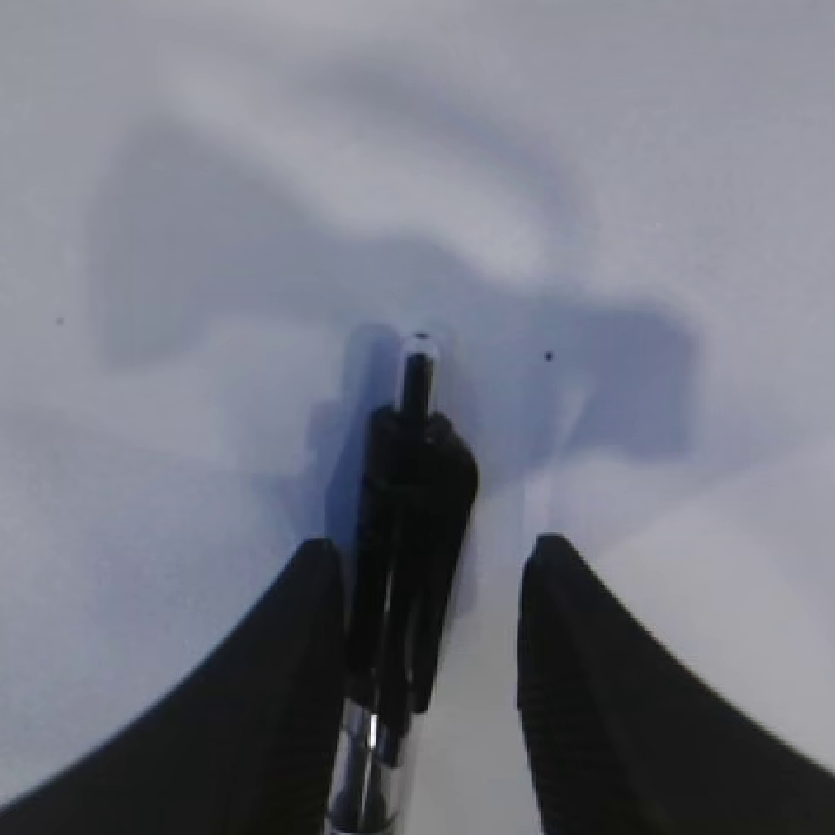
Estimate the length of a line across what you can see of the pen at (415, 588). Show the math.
Physical span ≈ 1.3 cm
Endpoints: (353, 581), (450, 592)
Span in pixels = sqrt((450 - 353)^2 + (592 - 581)^2) = 98 px
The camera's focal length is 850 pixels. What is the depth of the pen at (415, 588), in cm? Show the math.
Distance = focal length * physical span / span in pixels = 850 * 1.3 / 98 = 11.3 cm
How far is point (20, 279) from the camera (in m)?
0.106
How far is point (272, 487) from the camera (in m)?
0.120
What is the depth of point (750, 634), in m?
0.139
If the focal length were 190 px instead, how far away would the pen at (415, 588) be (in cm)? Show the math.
Distance = focal length * physical span / span in pixels = 190 * 1.3 / 98 = 2.5 cm
